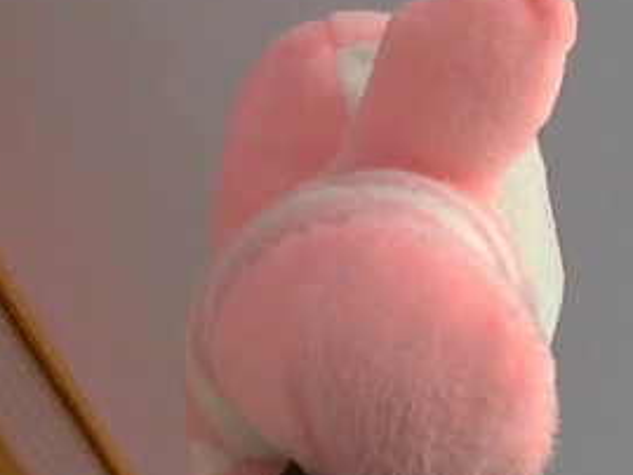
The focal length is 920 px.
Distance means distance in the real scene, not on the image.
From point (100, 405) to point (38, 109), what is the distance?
0.134 meters

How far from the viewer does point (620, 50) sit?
0.385m

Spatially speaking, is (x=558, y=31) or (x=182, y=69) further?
(x=182, y=69)

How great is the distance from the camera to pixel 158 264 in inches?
15.48

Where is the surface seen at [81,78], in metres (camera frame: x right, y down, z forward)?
(-0.085, -0.057, 0.355)

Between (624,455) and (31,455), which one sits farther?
(624,455)

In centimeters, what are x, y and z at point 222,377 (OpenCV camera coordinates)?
(-1.2, 1.8, 12.0)

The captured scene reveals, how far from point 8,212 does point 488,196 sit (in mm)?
273

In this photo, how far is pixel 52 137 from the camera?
1.190 feet

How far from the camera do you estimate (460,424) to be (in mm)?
101

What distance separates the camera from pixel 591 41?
38.2 cm

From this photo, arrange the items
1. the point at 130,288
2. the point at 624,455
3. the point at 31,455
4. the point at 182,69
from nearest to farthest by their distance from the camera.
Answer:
the point at 31,455 → the point at 182,69 → the point at 130,288 → the point at 624,455

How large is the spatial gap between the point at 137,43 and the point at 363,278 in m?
0.263

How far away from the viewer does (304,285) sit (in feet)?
0.369

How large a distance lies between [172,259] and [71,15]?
0.338ft

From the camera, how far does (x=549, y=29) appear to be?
0.139m

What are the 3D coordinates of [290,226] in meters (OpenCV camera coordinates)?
(-0.003, -0.001, 0.121)

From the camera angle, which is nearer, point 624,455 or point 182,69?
point 182,69

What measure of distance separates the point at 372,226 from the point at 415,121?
0.029m

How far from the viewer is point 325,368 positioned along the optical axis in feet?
0.349

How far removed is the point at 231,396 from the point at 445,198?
4.1cm

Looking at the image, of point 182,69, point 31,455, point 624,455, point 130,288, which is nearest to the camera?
point 31,455

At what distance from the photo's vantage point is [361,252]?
0.369ft
